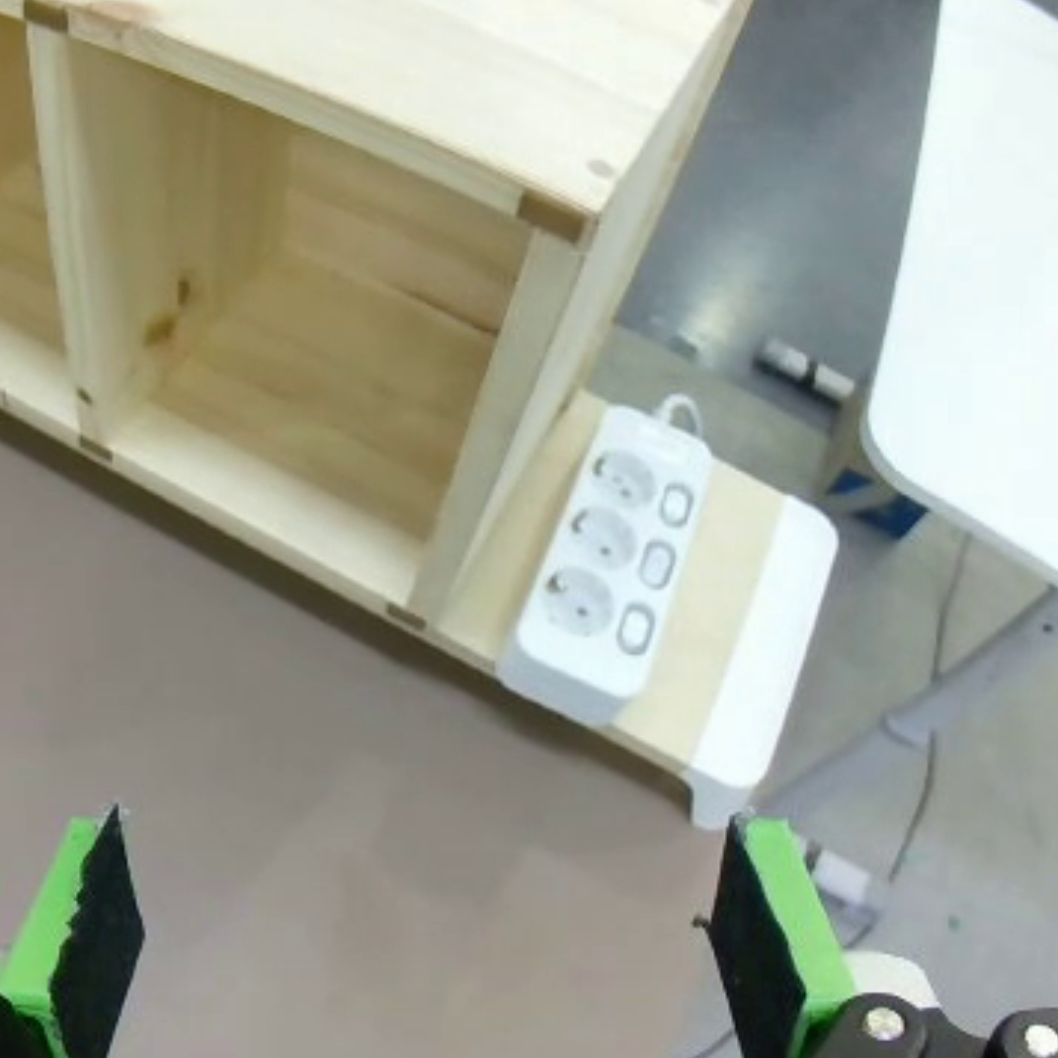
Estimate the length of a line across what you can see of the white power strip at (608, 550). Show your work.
Real size ≈ 7.0 cm
Edges: (557, 529), (680, 580)
Apparent size = √((680 - 557)² + (580 - 529)²) = 133 px
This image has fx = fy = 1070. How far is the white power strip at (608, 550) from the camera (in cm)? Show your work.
Distance = focal length · real size / apparent size = 1070 · 7.0 / 133 = 56.3 cm
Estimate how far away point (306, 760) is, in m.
0.559
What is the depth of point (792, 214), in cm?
236.1
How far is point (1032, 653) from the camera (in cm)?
91.4
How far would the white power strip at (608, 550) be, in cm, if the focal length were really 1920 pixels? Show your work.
Distance = focal length · real size / apparent size = 1920 · 7.0 / 133 = 101.1 cm
